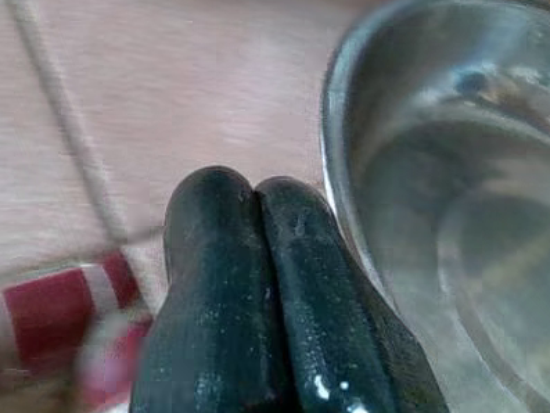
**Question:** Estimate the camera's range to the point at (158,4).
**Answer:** 166 mm.

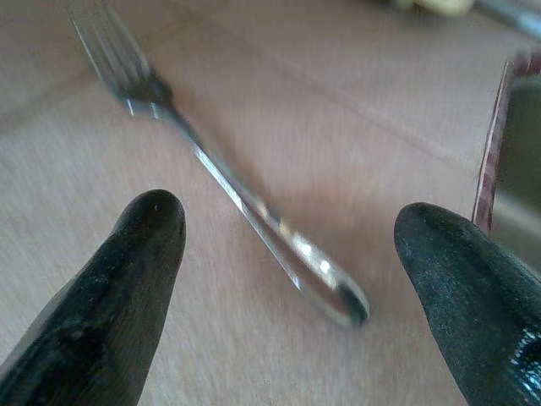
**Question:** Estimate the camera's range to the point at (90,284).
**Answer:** 63 mm.

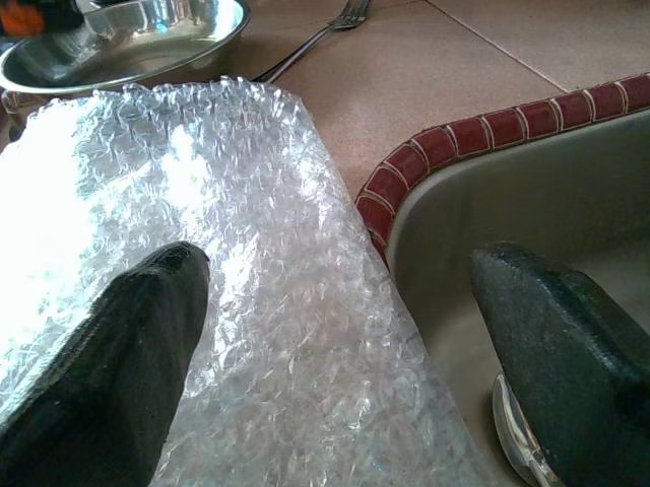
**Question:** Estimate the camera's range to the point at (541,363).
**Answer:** 72 mm.

